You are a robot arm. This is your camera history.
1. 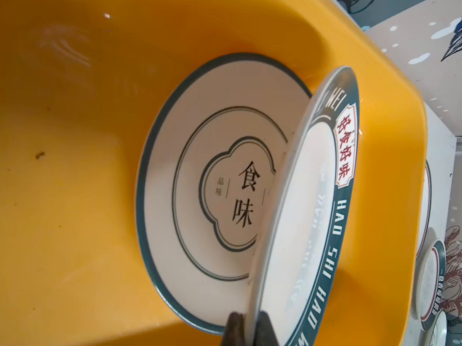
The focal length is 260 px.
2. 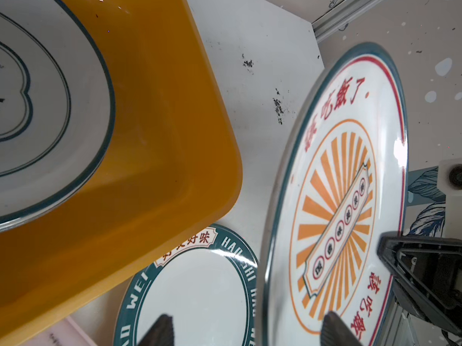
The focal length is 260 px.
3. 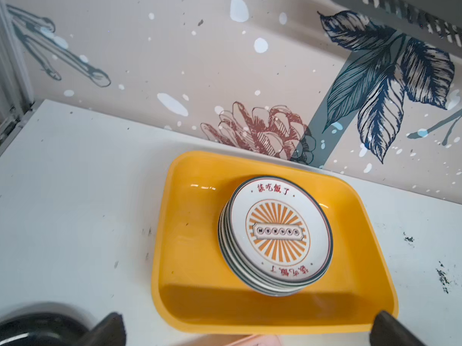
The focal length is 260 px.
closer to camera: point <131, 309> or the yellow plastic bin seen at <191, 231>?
Point <131, 309>.
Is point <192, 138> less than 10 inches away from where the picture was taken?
Nope.
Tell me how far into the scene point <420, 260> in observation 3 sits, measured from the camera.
Around 20.3 inches.
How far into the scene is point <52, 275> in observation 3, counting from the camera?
Around 13.2 inches.
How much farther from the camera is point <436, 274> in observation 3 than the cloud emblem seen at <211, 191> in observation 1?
13.3 inches.
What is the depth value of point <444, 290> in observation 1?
Around 25.6 inches.
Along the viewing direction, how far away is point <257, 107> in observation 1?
Around 7.3 inches.
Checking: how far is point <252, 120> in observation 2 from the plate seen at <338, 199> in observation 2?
Around 11.3 inches.
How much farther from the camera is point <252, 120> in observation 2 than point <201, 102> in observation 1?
9.8 inches.
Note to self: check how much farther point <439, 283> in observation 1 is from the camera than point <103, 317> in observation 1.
Around 16.4 inches.
